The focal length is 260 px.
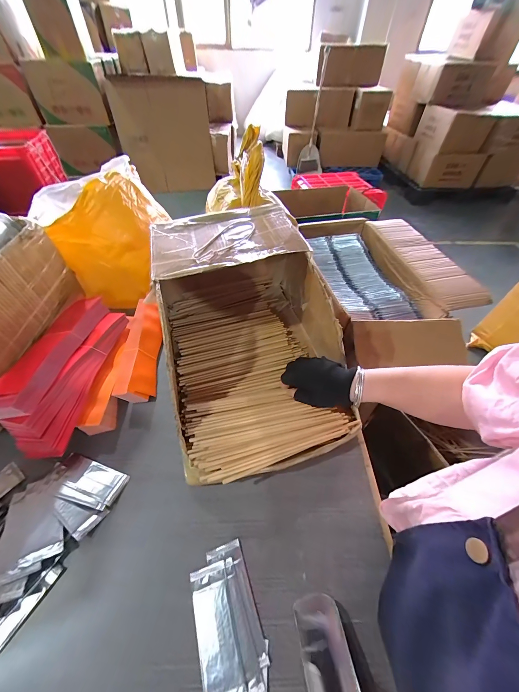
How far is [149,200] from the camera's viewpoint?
0.797 m

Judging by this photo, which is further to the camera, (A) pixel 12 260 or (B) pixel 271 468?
(A) pixel 12 260

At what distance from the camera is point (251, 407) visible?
0.451 m

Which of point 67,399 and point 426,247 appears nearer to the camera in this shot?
point 67,399

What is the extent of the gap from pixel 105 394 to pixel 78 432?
0.079 metres

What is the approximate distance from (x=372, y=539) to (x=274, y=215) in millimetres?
602

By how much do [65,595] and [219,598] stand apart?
200 millimetres

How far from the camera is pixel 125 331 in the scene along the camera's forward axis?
59.6cm

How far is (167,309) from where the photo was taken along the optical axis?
2.163 ft

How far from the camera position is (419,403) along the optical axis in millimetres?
380

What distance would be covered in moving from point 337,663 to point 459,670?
17.1 centimetres

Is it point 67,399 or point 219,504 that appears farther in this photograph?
point 67,399

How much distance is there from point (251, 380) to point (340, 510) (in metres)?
0.255

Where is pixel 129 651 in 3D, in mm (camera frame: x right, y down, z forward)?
(-153, 358, 304)

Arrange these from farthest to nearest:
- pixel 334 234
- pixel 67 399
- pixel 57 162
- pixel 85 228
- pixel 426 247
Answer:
pixel 57 162 → pixel 334 234 → pixel 426 247 → pixel 85 228 → pixel 67 399

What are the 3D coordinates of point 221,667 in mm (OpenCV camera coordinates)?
(-44, 371, 299)

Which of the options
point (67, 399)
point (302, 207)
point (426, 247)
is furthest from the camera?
point (302, 207)

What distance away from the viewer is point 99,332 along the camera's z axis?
557 millimetres

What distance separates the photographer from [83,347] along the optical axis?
0.527m

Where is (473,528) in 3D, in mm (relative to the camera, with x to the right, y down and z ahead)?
(169, 144, 205)

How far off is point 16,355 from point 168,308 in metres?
0.309

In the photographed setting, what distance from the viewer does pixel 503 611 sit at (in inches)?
6.64

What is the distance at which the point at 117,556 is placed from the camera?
1.181 feet
